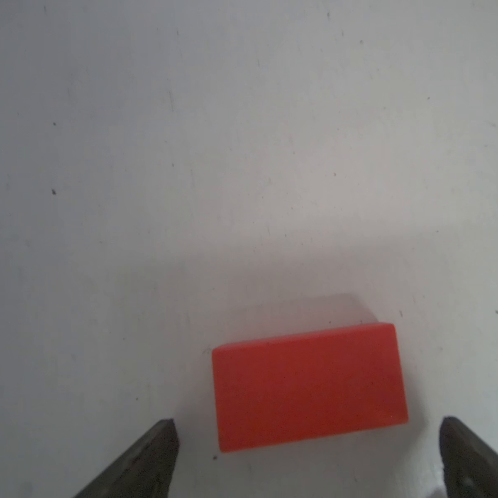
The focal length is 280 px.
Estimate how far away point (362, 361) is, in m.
0.092
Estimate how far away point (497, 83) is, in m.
0.122
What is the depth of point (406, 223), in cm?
11.2
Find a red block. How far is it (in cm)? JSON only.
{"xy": [313, 384], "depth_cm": 9.0}
